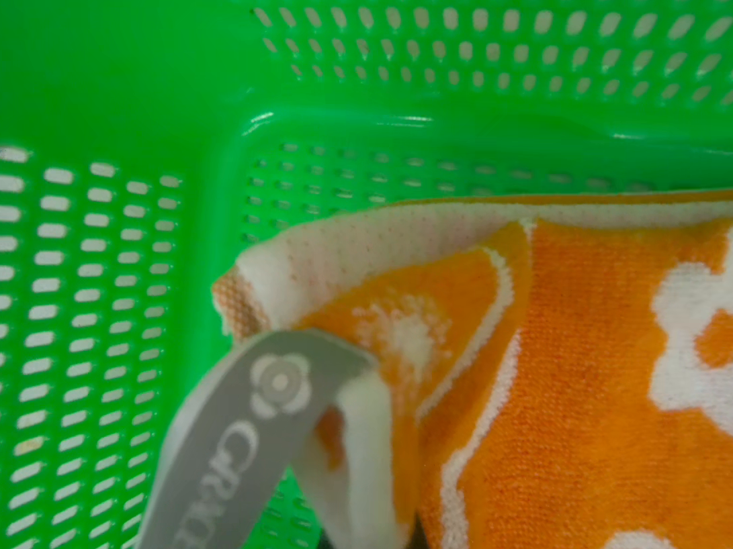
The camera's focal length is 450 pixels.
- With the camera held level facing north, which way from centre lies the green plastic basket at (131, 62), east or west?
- west
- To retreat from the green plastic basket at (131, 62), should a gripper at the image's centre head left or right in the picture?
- right
